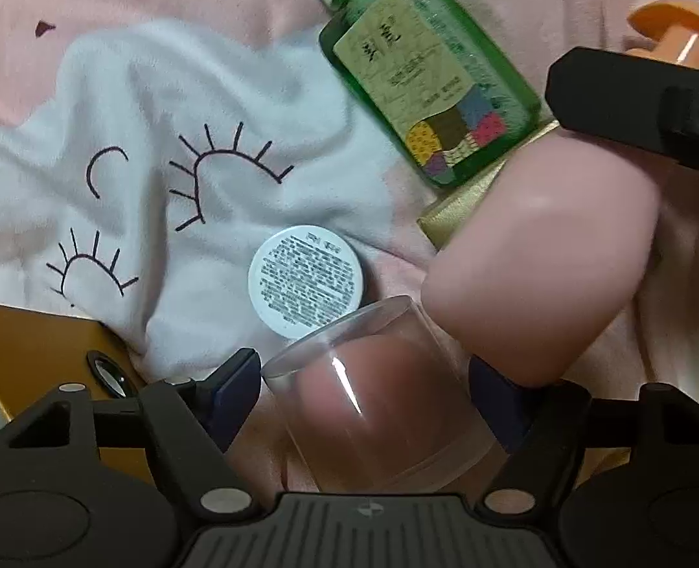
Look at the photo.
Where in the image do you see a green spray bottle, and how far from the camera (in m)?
[420, 72], 0.144 m
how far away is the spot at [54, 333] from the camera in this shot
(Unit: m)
approximately 0.144 m
